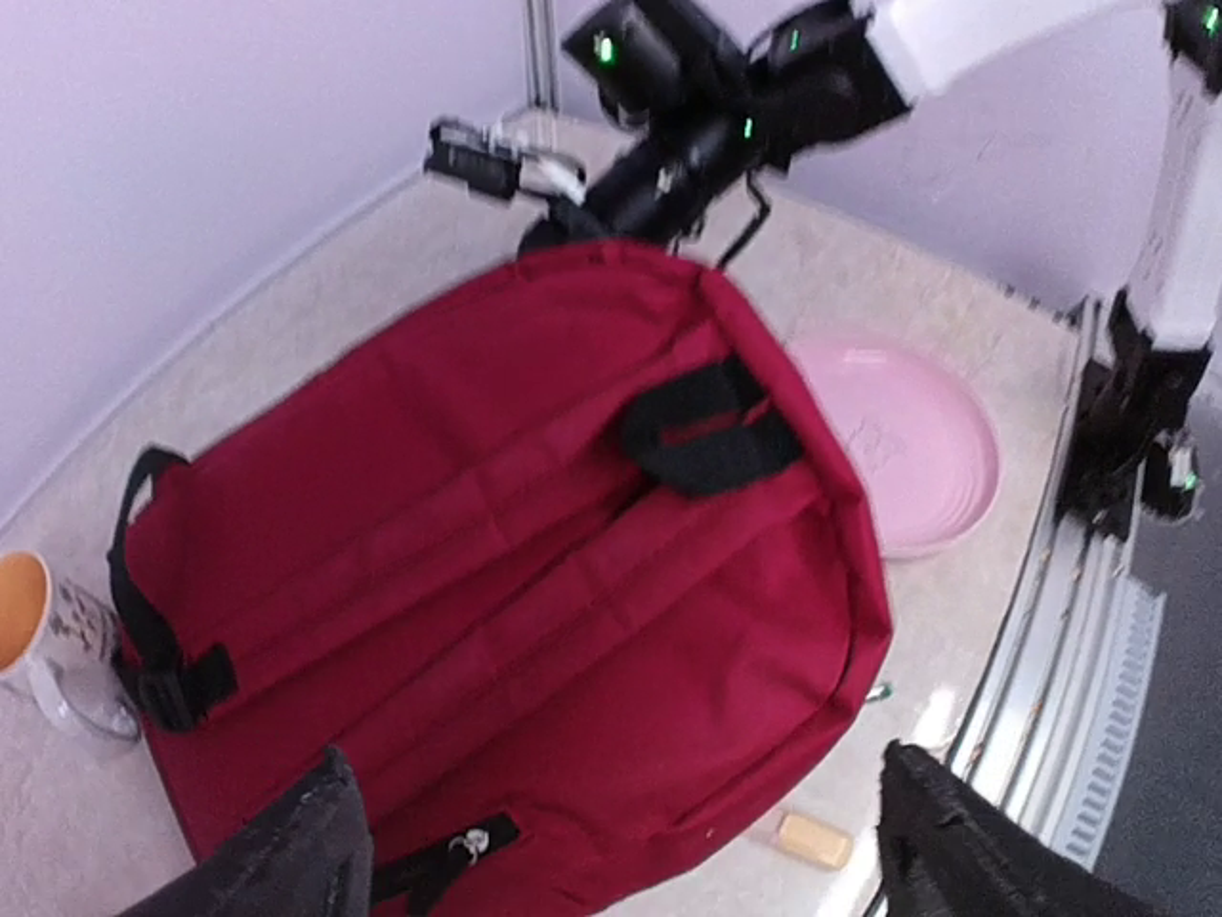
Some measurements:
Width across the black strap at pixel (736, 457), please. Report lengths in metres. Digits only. 0.057
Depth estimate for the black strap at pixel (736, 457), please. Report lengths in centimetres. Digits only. 26.6
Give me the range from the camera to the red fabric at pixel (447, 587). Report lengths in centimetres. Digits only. 27.6
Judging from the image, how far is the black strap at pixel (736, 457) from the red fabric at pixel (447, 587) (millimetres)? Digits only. 131
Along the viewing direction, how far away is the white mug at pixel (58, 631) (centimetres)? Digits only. 28.4
